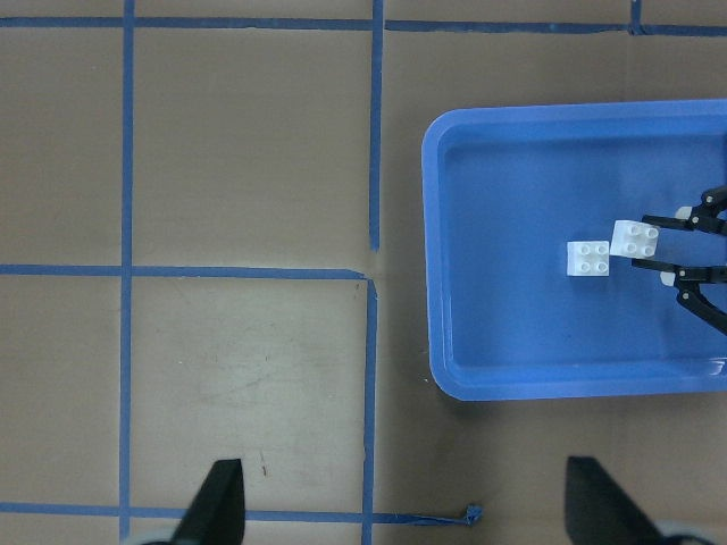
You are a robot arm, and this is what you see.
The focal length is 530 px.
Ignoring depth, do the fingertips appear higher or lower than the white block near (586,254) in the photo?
lower
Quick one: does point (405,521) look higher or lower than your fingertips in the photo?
lower
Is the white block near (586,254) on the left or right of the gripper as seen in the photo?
right
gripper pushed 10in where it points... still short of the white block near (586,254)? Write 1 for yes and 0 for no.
1
